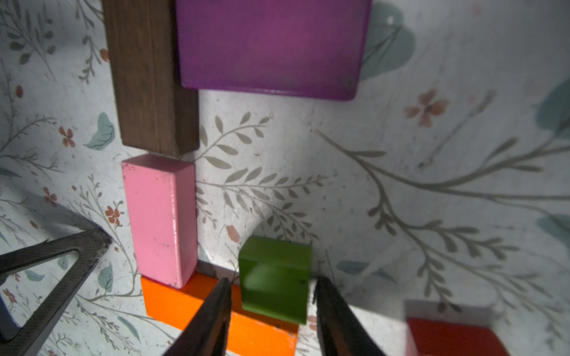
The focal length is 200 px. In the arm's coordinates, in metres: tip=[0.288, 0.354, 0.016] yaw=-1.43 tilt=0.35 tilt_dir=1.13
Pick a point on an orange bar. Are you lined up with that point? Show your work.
Orange bar: at (260, 335)
Where the gripper would land: (277, 288)
Error right in the picture ~ -0.006 m
Error up in the picture ~ -0.022 m
Picture right, in the arm's axes = (cos(yaw), sin(yaw)) = (cos(-1.43), sin(-1.43)) = (0.140, -0.990)
Picture up, in the arm's axes = (-sin(yaw), cos(yaw)) = (0.990, 0.140)
Move = error right * picture right + error up * picture up = -0.006 * (0.140, -0.990) + (-0.022) * (0.990, 0.140) = (-0.023, 0.003) m
New position = tip + move = (0.288, 0.354) + (-0.023, 0.003) = (0.265, 0.357) m
Length of the move = sqrt((-0.023)**2 + 0.003**2) = 0.023 m
Lined up (within 0.02 m)? 0.023 >= 0.02, so no
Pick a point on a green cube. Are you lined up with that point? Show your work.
Green cube: at (274, 262)
Where the gripper would land: (277, 288)
Error right in the picture ~ 0.001 m
Error up in the picture ~ 0.020 m
Picture right, in the arm's axes = (cos(yaw), sin(yaw)) = (cos(-1.43), sin(-1.43)) = (0.140, -0.990)
Picture up, in the arm's axes = (-sin(yaw), cos(yaw)) = (0.990, 0.140)
Move = error right * picture right + error up * picture up = 0.001 * (0.140, -0.990) + 0.020 * (0.990, 0.140) = (0.020, 0.002) m
New position = tip + move = (0.288, 0.354) + (0.020, 0.002) = (0.308, 0.356) m
Length of the move = sqrt(0.020**2 + 0.002**2) = 0.02010 m
Lined up (within 0.02 m)? 0.02010 >= 0.02, so no
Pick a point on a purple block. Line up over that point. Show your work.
Purple block: at (286, 47)
Where the gripper would land: (277, 288)
Error right in the picture ~ 0.005 m
Error up in the picture ~ 0.091 m
Picture right, in the arm's axes = (cos(yaw), sin(yaw)) = (cos(-1.43), sin(-1.43)) = (0.140, -0.990)
Picture up, in the arm's axes = (-sin(yaw), cos(yaw)) = (0.990, 0.140)
Move = error right * picture right + error up * picture up = 0.005 * (0.140, -0.990) + 0.091 * (0.990, 0.140) = (0.091, 0.008) m
New position = tip + move = (0.288, 0.354) + (0.091, 0.008) = (0.379, 0.362) m
Length of the move = sqrt(0.091**2 + 0.008**2) = 0.091 m
Lined up to begin with (within 0.02 m)? 0.091 >= 0.02, so no
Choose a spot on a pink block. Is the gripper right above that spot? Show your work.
Pink block: at (159, 178)
Where the gripper would land: (277, 288)
Error right in the picture ~ -0.051 m
Error up in the picture ~ 0.049 m
Picture right, in the arm's axes = (cos(yaw), sin(yaw)) = (cos(-1.43), sin(-1.43)) = (0.140, -0.990)
Picture up, in the arm's axes = (-sin(yaw), cos(yaw)) = (0.990, 0.140)
Move = error right * picture right + error up * picture up = -0.051 * (0.140, -0.990) + 0.049 * (0.990, 0.140) = (0.041, 0.057) m
New position = tip + move = (0.288, 0.354) + (0.041, 0.057) = (0.329, 0.411) m
Length of the move = sqrt(0.041**2 + 0.057**2) = 0.070 m
Lined up (within 0.02 m)? 0.070 >= 0.02, so no
